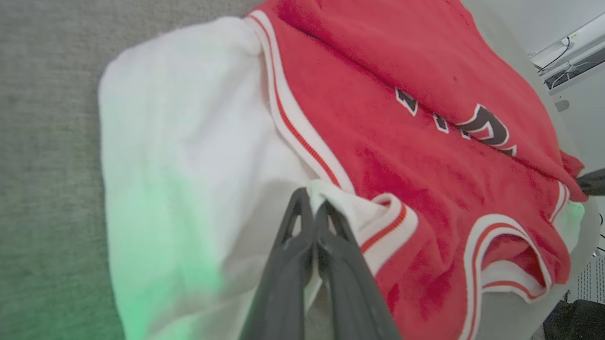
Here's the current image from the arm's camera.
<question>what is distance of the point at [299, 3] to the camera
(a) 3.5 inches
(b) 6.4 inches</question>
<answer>b</answer>
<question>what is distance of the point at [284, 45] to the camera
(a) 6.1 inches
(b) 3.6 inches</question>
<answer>a</answer>
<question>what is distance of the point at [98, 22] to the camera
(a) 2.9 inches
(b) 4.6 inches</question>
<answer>b</answer>
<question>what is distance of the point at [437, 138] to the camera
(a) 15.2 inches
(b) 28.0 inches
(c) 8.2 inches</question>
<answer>c</answer>
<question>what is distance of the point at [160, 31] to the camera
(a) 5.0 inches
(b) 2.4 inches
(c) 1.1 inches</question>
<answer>a</answer>
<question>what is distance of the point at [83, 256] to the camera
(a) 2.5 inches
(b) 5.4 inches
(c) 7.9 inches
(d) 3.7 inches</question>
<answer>d</answer>
